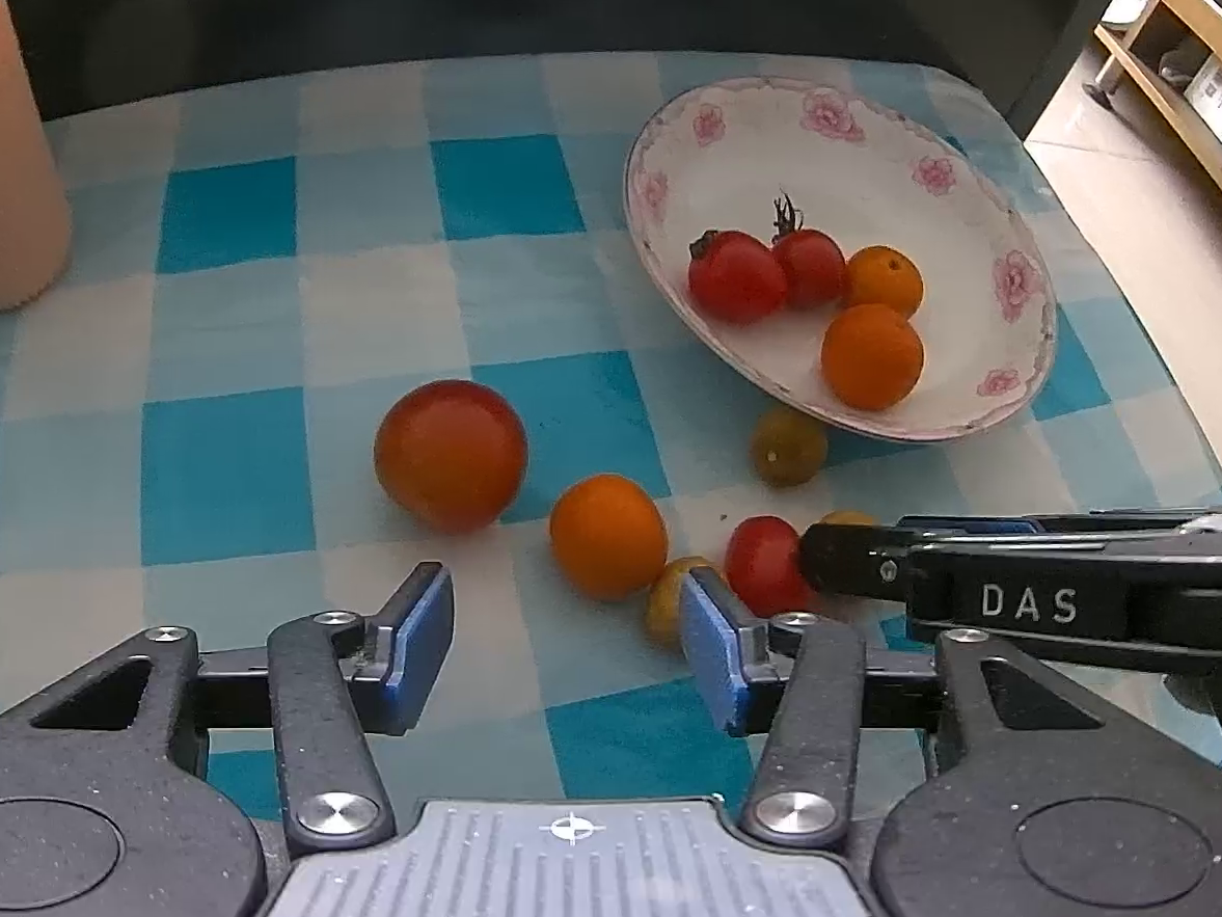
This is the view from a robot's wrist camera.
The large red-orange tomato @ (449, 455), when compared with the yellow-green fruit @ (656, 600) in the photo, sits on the left.
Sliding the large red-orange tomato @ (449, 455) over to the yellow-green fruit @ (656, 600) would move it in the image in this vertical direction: down.
